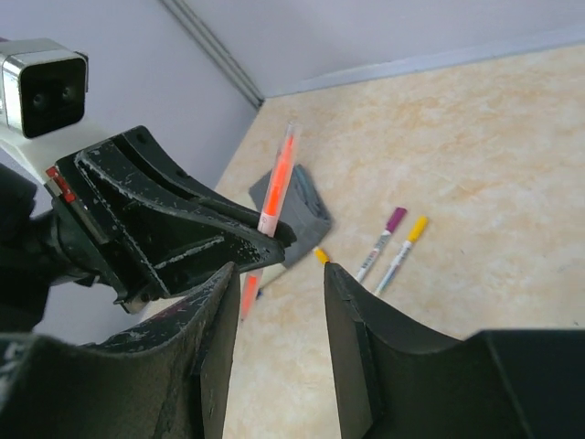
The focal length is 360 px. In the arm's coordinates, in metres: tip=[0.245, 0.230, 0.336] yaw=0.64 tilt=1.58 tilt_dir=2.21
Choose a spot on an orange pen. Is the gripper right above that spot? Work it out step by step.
Orange pen: at (279, 175)
Going straight down, the gripper lands at: (463, 417)
Offset right in the image ≈ 0.001 m
Offset up in the image ≈ 0.053 m
Image right, in the arm's axes = (cos(yaw), sin(yaw)) = (cos(0.64), sin(0.64)) = (0.802, 0.597)
Image up, in the arm's axes = (-sin(yaw), cos(yaw)) = (-0.597, 0.802)
Move = offset right × image right + offset up × image up = 0.001 × (0.802, 0.597) + 0.053 × (-0.597, 0.802) = (-0.031, 0.043) m
Goal = tip + move = (0.245, 0.230) + (-0.031, 0.043) = (0.214, 0.273) m
Distance to move = √((-0.031)² + 0.043²) = 0.053 m
Lined up (within 0.02 m)? 0.053 ≥ 0.02, so no
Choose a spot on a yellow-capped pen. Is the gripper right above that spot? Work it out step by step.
Yellow-capped pen: at (402, 251)
Going straight down, the gripper lands at: (463, 417)
Offset right in the image ≈ -0.015 m
Offset up in the image ≈ 0.197 m
Image right, in the arm's axes = (cos(yaw), sin(yaw)) = (cos(0.64), sin(0.64)) = (0.802, 0.597)
Image up, in the arm's axes = (-sin(yaw), cos(yaw)) = (-0.597, 0.802)
Move = offset right × image right + offset up × image up = -0.015 × (0.802, 0.597) + 0.197 × (-0.597, 0.802) = (-0.130, 0.149) m
Goal = tip + move = (0.245, 0.230) + (-0.130, 0.149) = (0.115, 0.379) m
Distance to move = √((-0.130)² + 0.149²) = 0.198 m
Lined up (within 0.02 m)? 0.198 ≥ 0.02, so no
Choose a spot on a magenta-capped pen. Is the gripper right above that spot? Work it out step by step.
Magenta-capped pen: at (384, 240)
Going straight down, the gripper lands at: (463, 417)
Offset right in the image ≈ -0.036 m
Offset up in the image ≈ 0.226 m
Image right, in the arm's axes = (cos(yaw), sin(yaw)) = (cos(0.64), sin(0.64)) = (0.802, 0.597)
Image up, in the arm's axes = (-sin(yaw), cos(yaw)) = (-0.597, 0.802)
Move = offset right × image right + offset up × image up = -0.036 × (0.802, 0.597) + 0.226 × (-0.597, 0.802) = (-0.164, 0.160) m
Goal = tip + move = (0.245, 0.230) + (-0.164, 0.160) = (0.081, 0.390) m
Distance to move = √((-0.164)² + 0.160²) = 0.229 m
Lined up (within 0.02 m)? 0.229 ≥ 0.02, so no
